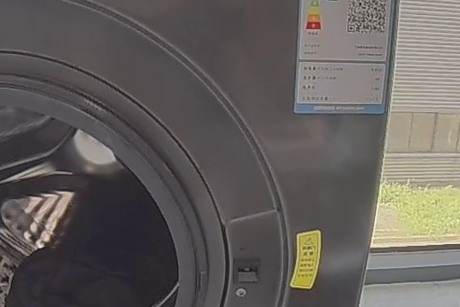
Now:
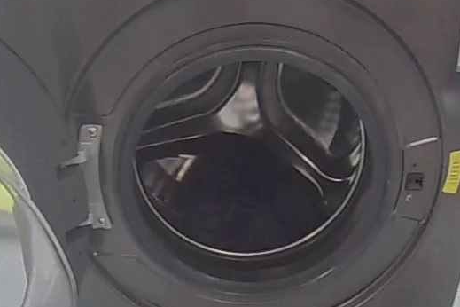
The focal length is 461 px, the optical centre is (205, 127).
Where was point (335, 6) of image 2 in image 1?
[81, 21]
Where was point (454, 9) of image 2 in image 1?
[284, 11]
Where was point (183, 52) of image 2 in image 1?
out of view
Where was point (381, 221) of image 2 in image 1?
out of view
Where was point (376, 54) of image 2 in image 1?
[155, 90]
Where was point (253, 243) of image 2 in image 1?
out of view
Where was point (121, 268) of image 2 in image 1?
out of view
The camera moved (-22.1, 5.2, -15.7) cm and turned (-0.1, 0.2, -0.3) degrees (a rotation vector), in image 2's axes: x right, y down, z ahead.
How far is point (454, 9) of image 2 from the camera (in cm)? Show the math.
Match in image 1: (284, 11)
Lens distortion: too large to triangulate
Depth ≈ 45.4 cm
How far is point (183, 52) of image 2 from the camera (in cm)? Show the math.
Match in image 1: out of view, so can't triangulate
Depth ≈ 48.5 cm
